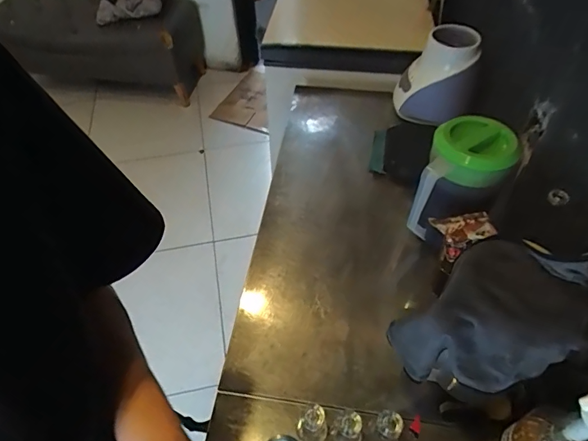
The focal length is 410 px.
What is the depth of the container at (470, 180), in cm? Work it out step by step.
Edge pixels: (492, 118), (422, 240)
Actual size ≈ 24.0 cm
Size in pixels = √((492 − 422)² + (240 − 118)²) = 141 px
Depth = focal length × actual size ÷ size in pixels = 410 × 24.0 ÷ 141 = 69.8 cm
